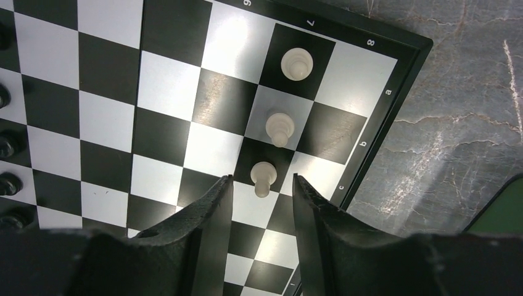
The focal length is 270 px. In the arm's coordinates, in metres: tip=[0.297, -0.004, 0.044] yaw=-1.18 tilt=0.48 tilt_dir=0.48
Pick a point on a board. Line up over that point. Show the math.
Board: pixel (111, 117)
Going straight down, the gripper lands at: (263, 173)
Error right in the image: about -0.090 m
Error up in the image: about 0.032 m
Image right, in the arm's axes = (cos(yaw), sin(yaw)) = (cos(-1.18), sin(-1.18)) = (0.381, -0.925)
Image up, in the arm's axes = (-sin(yaw), cos(yaw)) = (0.925, 0.381)
Move = error right * image right + error up * image up = -0.090 * (0.381, -0.925) + 0.032 * (0.925, 0.381) = (-0.005, 0.095) m
Target = tip + move = (0.297, -0.004) + (-0.005, 0.095) = (0.292, 0.091) m
Distance to move = sqrt((-0.005)^2 + 0.095^2) = 0.095 m
Lined up to begin with (within 0.02 m)? 0.095 >= 0.02, so no
